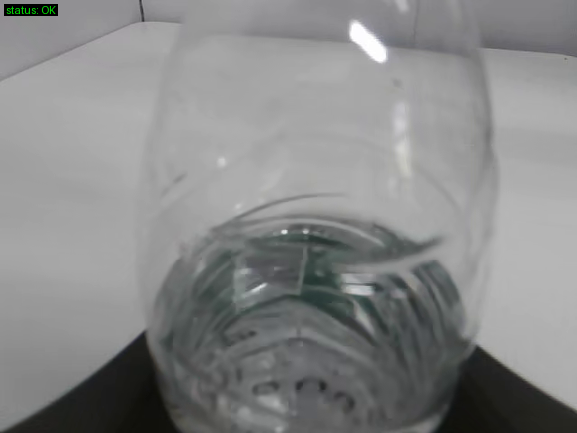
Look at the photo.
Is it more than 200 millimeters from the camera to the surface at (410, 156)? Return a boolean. true
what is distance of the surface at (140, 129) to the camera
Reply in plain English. Relative to the camera, the surface at (140, 129) sits at a depth of 350 millimeters.
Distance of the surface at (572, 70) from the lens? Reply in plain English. The surface at (572, 70) is at a depth of 481 millimeters.
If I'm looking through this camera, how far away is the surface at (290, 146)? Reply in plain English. Along the camera's viewing axis, the surface at (290, 146) is 331 millimeters out.
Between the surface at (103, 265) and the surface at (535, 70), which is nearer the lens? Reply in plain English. Of the surface at (535, 70) and the surface at (103, 265), the camera is closer to the surface at (103, 265).
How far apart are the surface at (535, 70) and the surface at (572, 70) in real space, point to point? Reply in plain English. From the surface at (535, 70) to the surface at (572, 70) it is 42 millimeters.
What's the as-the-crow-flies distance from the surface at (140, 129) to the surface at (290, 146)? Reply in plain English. A straight line from the surface at (140, 129) to the surface at (290, 146) would be 121 millimeters long.
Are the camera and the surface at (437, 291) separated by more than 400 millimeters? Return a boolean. false
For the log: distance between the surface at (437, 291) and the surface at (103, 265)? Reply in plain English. From the surface at (437, 291) to the surface at (103, 265) it is 164 millimeters.
